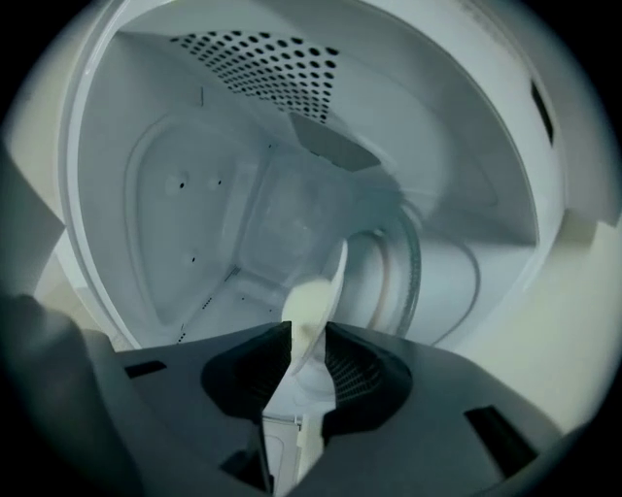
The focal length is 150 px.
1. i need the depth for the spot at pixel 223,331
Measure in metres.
0.211 metres
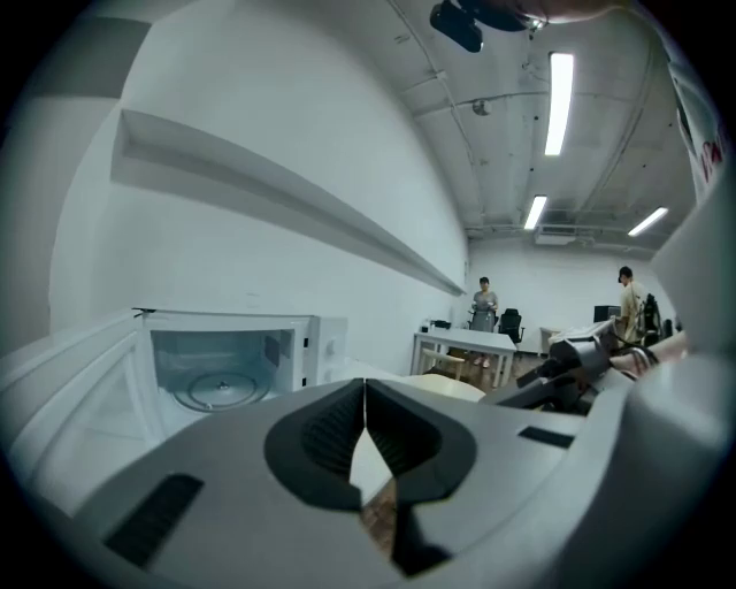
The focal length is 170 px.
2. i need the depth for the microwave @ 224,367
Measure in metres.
0.431 metres
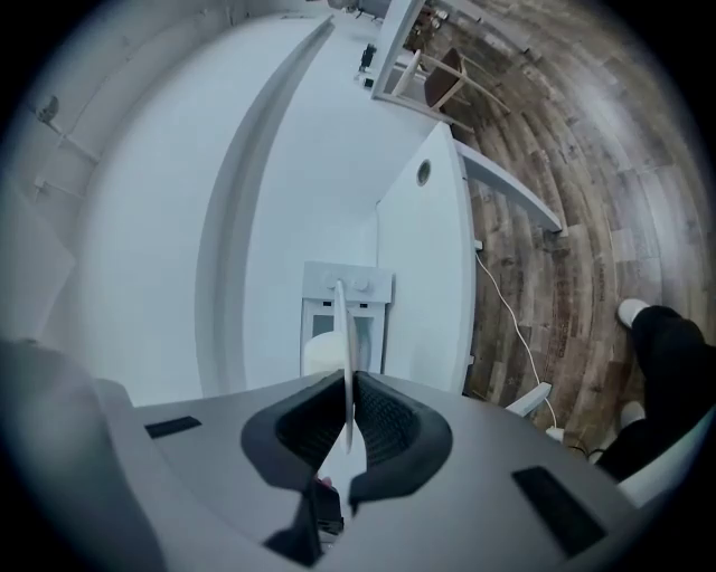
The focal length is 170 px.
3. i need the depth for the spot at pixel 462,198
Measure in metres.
0.251 metres
